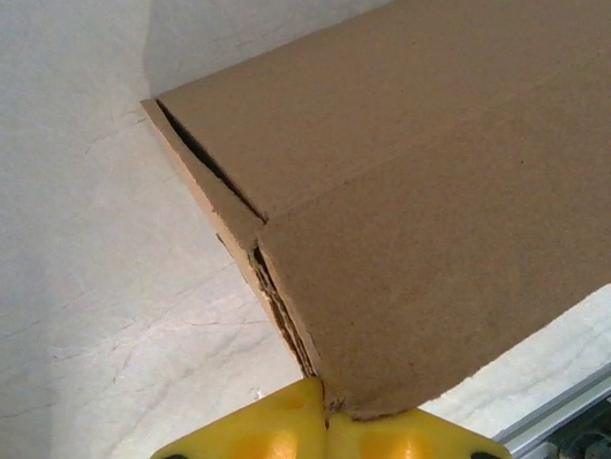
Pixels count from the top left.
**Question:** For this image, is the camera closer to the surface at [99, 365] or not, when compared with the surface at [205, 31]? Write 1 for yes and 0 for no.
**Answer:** 0

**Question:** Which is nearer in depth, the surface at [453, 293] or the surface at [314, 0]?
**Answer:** surface at [453, 293]

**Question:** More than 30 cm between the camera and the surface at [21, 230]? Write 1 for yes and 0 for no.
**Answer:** 0

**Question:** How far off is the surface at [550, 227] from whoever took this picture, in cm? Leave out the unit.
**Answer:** 9.5

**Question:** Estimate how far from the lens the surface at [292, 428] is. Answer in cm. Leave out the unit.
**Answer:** 7.0

